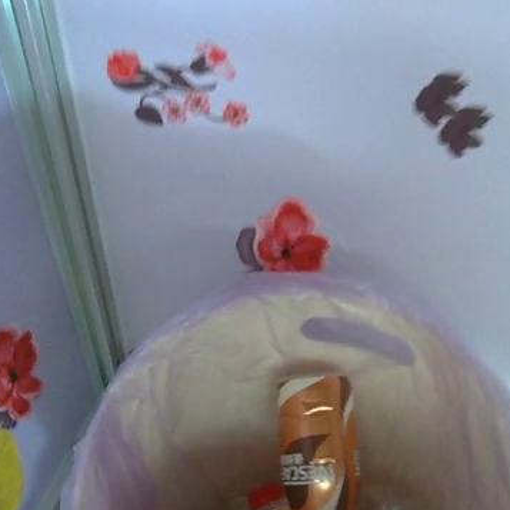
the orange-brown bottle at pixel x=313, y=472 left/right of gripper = right
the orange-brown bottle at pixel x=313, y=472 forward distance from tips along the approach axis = 19.8 centimeters
